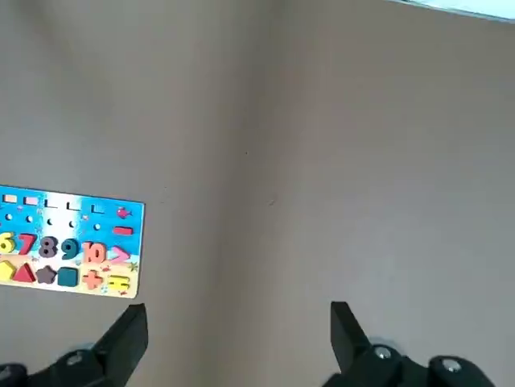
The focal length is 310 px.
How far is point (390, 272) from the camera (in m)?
0.582
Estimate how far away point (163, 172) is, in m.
0.558
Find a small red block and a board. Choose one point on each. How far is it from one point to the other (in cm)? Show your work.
Small red block: pixel (24, 274), depth ≈ 56.3 cm
Board: pixel (67, 242), depth ≈ 55.5 cm
Difference across the image ≈ 10.2 cm
Depth difference = 56.3 - 55.5 = 0.8 cm
Total distance = √(difference across the image² + depth difference²) = √(10.2² + 0.8²) = 10.2 cm
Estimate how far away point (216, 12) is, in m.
0.538
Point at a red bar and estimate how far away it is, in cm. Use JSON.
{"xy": [118, 230], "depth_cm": 55.9}
